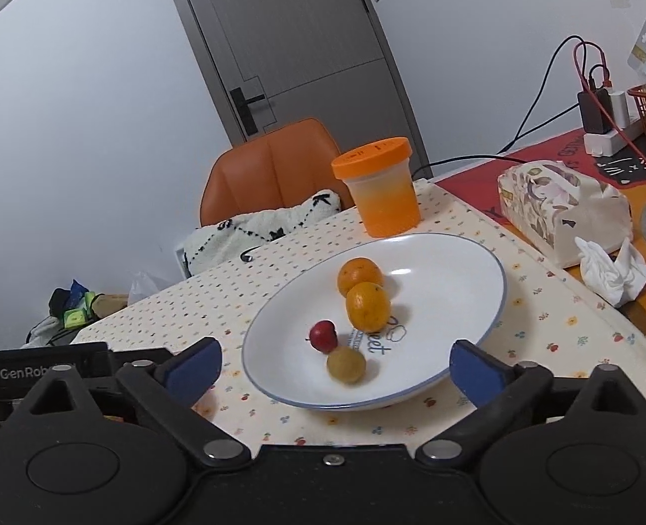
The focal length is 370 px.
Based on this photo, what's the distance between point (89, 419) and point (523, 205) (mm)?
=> ~356 millimetres.
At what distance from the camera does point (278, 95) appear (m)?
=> ~1.605 metres.
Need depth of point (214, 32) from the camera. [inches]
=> ~57.0 inches.
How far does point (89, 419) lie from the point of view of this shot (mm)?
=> ~58 millimetres.
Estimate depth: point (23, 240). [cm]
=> ~163.5 centimetres.
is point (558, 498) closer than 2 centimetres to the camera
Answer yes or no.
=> No.
